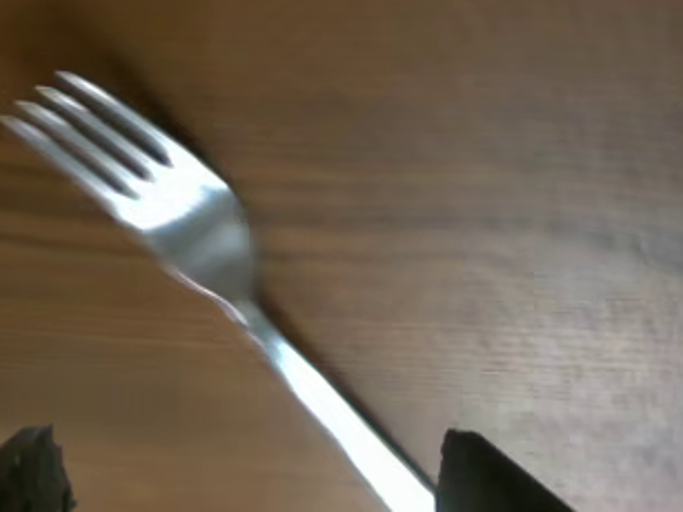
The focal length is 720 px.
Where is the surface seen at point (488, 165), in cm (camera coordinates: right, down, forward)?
(3.3, -2.1, 17.1)

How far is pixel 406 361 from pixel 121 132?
0.094 m

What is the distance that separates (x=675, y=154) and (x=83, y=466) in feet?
0.591

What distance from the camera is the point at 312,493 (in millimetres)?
219

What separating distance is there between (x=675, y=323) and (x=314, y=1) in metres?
0.119

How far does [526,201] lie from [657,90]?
3.6cm

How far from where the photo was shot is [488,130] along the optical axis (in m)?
0.167

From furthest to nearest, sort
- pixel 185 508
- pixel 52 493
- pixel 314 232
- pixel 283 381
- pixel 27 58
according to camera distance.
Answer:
1. pixel 185 508
2. pixel 283 381
3. pixel 314 232
4. pixel 27 58
5. pixel 52 493

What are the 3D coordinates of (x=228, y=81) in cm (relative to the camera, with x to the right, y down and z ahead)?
(-2.6, -4.0, 16.0)

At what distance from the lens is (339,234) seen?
179 millimetres

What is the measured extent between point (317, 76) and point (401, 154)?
2.7 centimetres

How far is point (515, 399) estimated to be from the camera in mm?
203

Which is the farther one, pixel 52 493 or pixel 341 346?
pixel 341 346

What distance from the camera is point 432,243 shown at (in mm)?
180

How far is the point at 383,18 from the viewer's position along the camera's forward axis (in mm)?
154

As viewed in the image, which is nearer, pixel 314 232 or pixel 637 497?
pixel 314 232

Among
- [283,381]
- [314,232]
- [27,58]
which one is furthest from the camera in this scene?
[283,381]

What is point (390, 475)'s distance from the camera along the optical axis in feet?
0.702

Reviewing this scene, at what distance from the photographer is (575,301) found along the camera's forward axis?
0.188 metres

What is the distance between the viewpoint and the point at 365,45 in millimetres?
157

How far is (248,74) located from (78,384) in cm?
10.2

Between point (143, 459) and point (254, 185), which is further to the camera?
point (143, 459)

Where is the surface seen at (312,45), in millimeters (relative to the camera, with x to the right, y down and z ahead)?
(-7, -46, 157)
